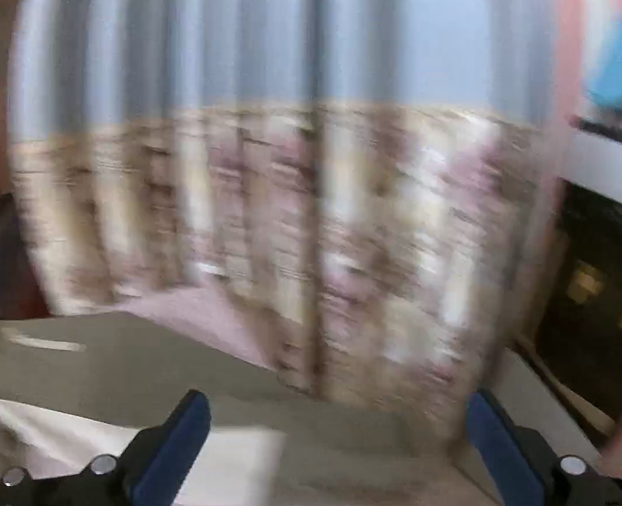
What's the camera's distance to the spot at (554,363)? Use cm. A rough figure will do.
=> About 61 cm
What's the camera's distance to the spot at (116,162)? Use cm. A rough figure will do.
=> About 37 cm
What's the camera's distance to the spot at (44,162)? Use cm. A rough figure will do.
=> About 32 cm
What's the camera's distance to the spot at (517,272)? Use cm. A rough figure will do.
=> About 62 cm
What's the camera's distance to the spot at (513,356)? Use cm. A rough figure will do.
=> About 66 cm
What's the camera's distance to the spot at (494,332)? Use cm. A rough figure will do.
=> About 64 cm
How far back from the lens is the spot at (408,266)? Use cm. A rough figure will do.
=> About 61 cm
Could you work out the distance between the spot at (494,332) and the spot at (116,162)? Use cm. A rough figure will do.
=> About 71 cm
